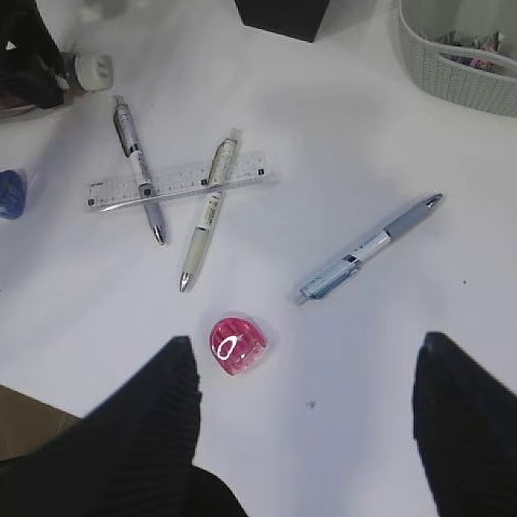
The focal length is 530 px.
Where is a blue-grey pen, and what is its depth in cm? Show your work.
Position in the image: (347, 266)
Opposite edges: (296, 303), (441, 198)
Span in the image = sqrt((441 - 296)^2 + (303 - 198)^2) = 179 px
True span: about 14.4 cm
Depth = focal length * true span / span in the image = 530 * 14.4 / 179 = 42.6 cm
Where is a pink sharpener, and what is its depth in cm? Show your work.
Position in the image: (237, 341)
Opposite edges: (220, 321), (252, 364)
Span in the image = sqrt((252 - 220)^2 + (364 - 321)^2) = 54 px
True span: about 4.2 cm
Depth = focal length * true span / span in the image = 530 * 4.2 / 54 = 41.2 cm
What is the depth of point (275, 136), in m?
0.467
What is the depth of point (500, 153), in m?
0.437
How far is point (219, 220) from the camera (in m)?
0.454
